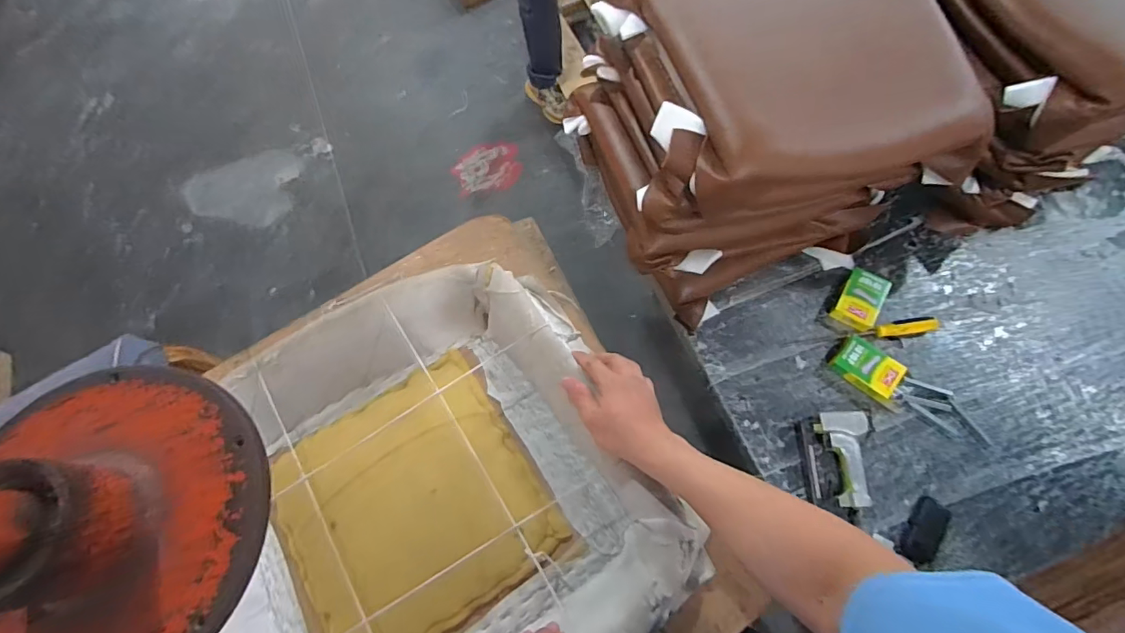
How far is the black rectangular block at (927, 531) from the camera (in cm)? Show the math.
Edges: (937, 500), (910, 560)
Physical size ≈ 11.4 cm
Apparent size = sqrt((937 - 910)^2 + (560 - 500)^2) = 66 px
Focal length ≈ 500 px
Distance from the camera = focal length * physical size / apparent size = 500 * 11.4 / 66 = 86.4 cm
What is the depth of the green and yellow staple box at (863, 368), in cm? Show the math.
Edges: (838, 349), (899, 389)
Physical size ≈ 13.8 cm
Apparent size = sqrt((899 - 838)^2 + (389 - 349)^2) = 73 px
Distance from the camera = focal length * physical size / apparent size = 500 * 13.8 / 73 = 94.5 cm
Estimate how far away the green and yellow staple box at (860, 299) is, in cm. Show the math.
Edges: (872, 273), (848, 326)
Physical size ≈ 11.6 cm
Apparent size = sqrt((872 - 848)^2 + (326 - 273)^2) = 58 px
Distance from the camera = focal length * physical size / apparent size = 500 * 11.6 / 58 = 100.0 cm
